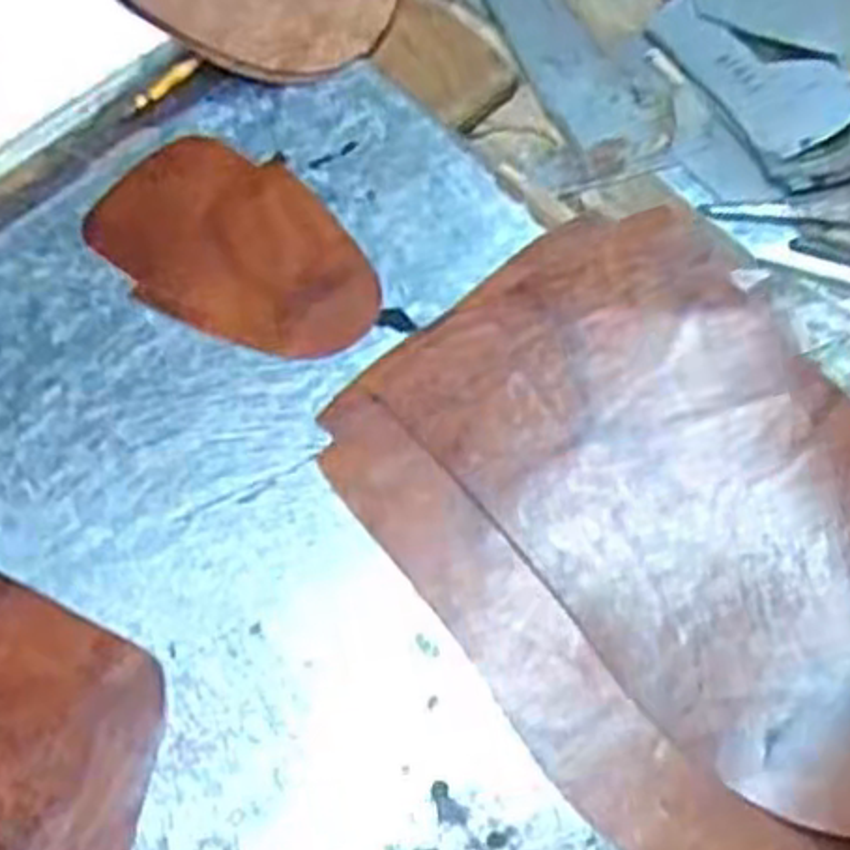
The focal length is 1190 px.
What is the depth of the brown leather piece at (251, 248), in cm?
62.1
